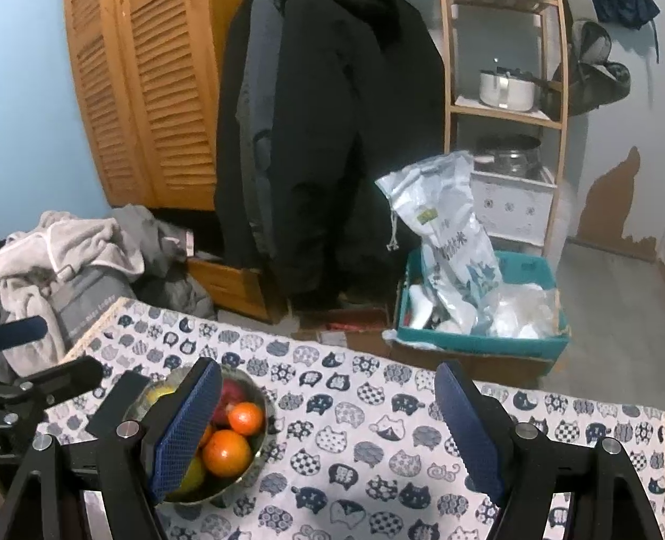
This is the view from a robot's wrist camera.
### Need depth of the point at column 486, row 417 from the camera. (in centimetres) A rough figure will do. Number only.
8

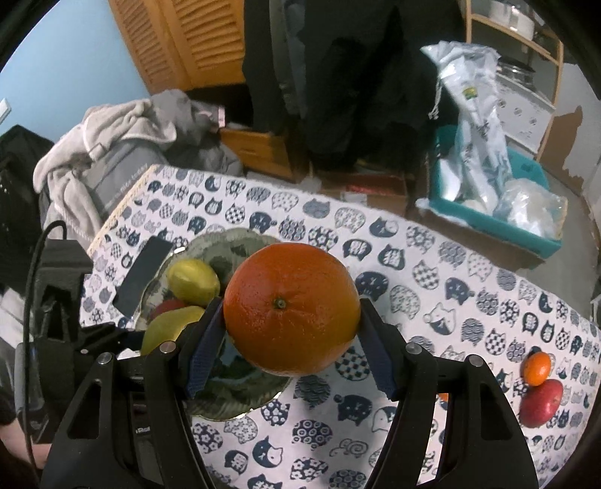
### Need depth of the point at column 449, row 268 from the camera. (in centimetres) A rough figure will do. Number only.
25

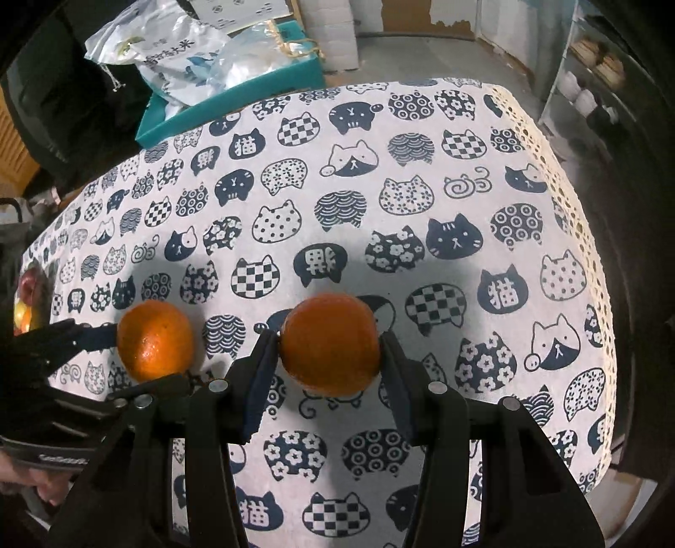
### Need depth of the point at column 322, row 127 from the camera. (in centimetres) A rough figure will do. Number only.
21

